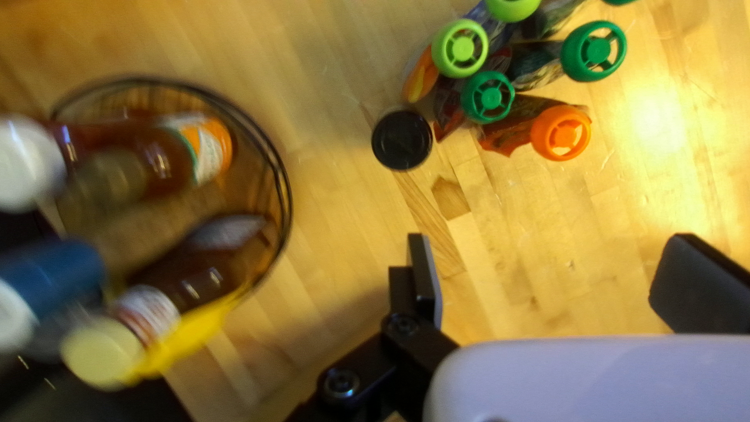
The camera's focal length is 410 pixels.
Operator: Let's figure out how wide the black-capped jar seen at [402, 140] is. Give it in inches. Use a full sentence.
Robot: The black-capped jar seen at [402, 140] is roughly 1.8 inches across.
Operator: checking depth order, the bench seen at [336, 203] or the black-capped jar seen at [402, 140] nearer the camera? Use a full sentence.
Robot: Out of the bench seen at [336, 203] and the black-capped jar seen at [402, 140], closest to the camera is the black-capped jar.
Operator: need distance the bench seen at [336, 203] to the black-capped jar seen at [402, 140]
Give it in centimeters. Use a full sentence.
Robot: Measured in 3D, the distance from the bench seen at [336, 203] to the black-capped jar seen at [402, 140] is 14.9 centimeters.
